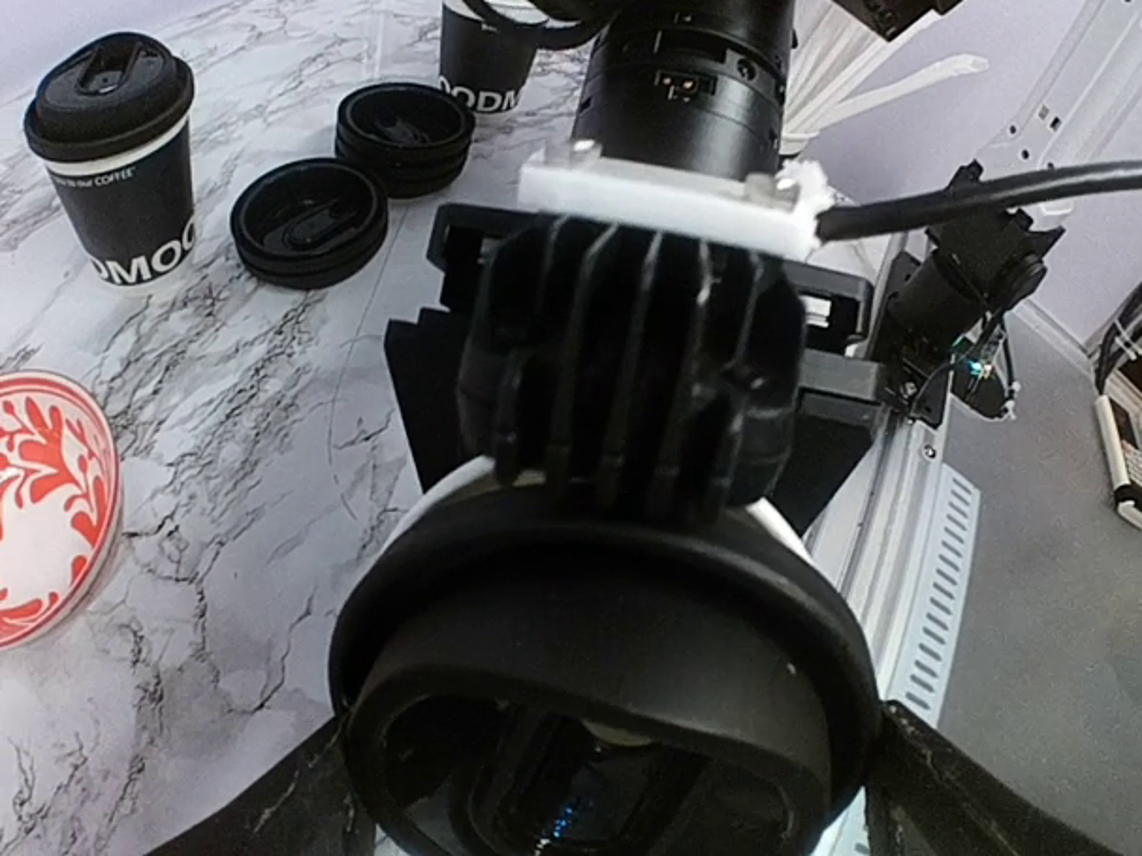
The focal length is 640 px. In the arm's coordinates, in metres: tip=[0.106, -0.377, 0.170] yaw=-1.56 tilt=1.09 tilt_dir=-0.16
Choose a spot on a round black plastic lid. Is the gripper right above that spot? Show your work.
Round black plastic lid: pixel (411, 123)
Going straight down, the gripper lands at: (620, 747)
Gap right in the picture: about -0.103 m
Gap up in the picture: about 0.368 m
Picture right, in the arm's axes = (cos(yaw), sin(yaw)) = (cos(-1.56), sin(-1.56)) = (0.011, -1.000)
Picture up, in the arm's axes = (-sin(yaw), cos(yaw)) = (1.000, 0.011)
Move = gap right * picture right + gap up * picture up = -0.103 * (0.011, -1.000) + 0.368 * (1.000, 0.011) = (0.367, 0.107) m
New position = tip + move = (0.106, -0.377) + (0.367, 0.107) = (0.473, -0.270) m
Distance to move = sqrt(0.367^2 + 0.107^2) = 0.382 m
Lined up (within 0.02 m)? 0.382 >= 0.02, so no
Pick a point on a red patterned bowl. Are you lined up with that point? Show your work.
Red patterned bowl: pixel (61, 471)
Going straight down, the gripper lands at: (620, 747)
Gap right in the picture: about -0.207 m
Gap up in the picture: about 0.090 m
Picture right, in the arm's axes = (cos(yaw), sin(yaw)) = (cos(-1.56), sin(-1.56)) = (0.011, -1.000)
Picture up, in the arm's axes = (-sin(yaw), cos(yaw)) = (1.000, 0.011)
Move = gap right * picture right + gap up * picture up = -0.207 * (0.011, -1.000) + 0.090 * (1.000, 0.011) = (0.088, 0.208) m
New position = tip + move = (0.106, -0.377) + (0.088, 0.208) = (0.194, -0.169) m
Distance to move = sqrt(0.088^2 + 0.208^2) = 0.226 m
Lined up (within 0.02 m)? 0.226 >= 0.02, so no
